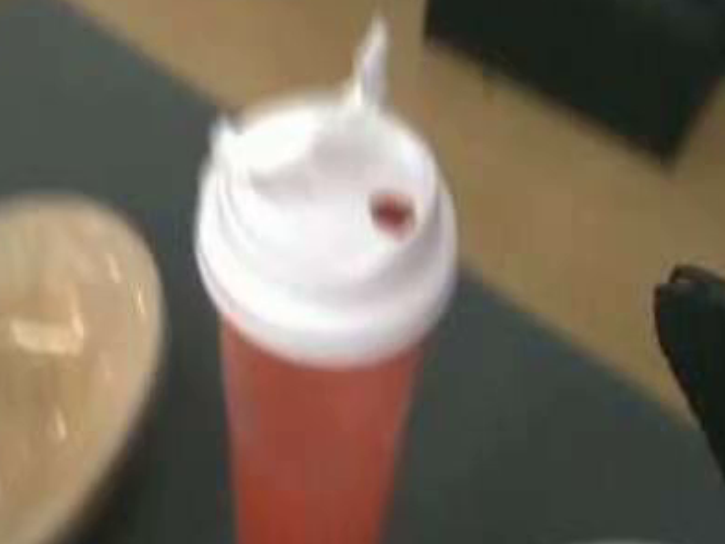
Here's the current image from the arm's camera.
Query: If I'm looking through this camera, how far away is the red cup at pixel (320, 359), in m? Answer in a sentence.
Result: The red cup at pixel (320, 359) lies at roughly 0.285 meters from the camera.
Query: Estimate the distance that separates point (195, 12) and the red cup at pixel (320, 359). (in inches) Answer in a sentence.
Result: The actual distance between point (195, 12) and the red cup at pixel (320, 359) is close to 19.2 inches.
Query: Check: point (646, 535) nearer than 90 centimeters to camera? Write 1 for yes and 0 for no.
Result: 1
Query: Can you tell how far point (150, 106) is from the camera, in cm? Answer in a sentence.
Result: The estimated depth of point (150, 106) from the camera is 64.2 centimeters.
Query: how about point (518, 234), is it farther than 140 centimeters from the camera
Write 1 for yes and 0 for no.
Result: 0
